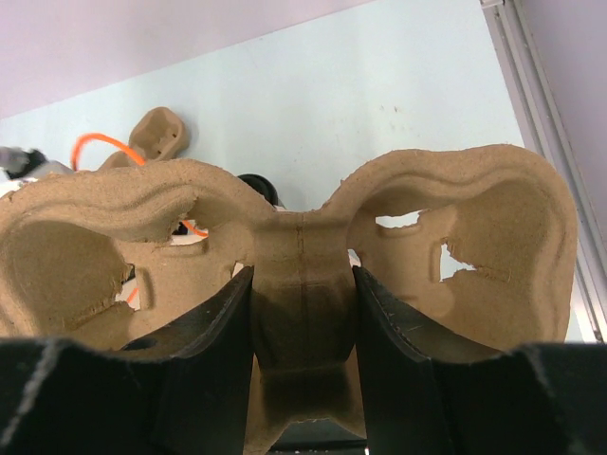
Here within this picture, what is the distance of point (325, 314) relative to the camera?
11.7 cm

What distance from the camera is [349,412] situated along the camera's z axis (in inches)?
4.90

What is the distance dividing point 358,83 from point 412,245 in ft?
1.848

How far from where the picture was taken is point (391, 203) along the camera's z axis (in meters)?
0.138

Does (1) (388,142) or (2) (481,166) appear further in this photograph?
(1) (388,142)

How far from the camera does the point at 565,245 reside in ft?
0.426

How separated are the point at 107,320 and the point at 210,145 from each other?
23.53 inches

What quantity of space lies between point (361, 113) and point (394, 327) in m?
0.601

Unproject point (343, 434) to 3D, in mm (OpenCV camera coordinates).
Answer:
(55, 296, 516)

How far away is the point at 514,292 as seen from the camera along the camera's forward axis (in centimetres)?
14.3

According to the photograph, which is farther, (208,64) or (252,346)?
(208,64)

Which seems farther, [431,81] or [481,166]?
[431,81]

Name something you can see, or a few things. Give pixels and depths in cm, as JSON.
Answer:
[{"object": "pulp cup carrier", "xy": [455, 218], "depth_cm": 15.8}]

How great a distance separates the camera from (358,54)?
2.199 ft

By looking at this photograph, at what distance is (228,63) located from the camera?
748 millimetres

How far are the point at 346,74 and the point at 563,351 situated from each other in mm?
697

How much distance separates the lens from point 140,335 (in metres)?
0.153

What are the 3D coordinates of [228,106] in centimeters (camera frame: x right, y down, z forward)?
(-15.0, -23.3, 71.9)
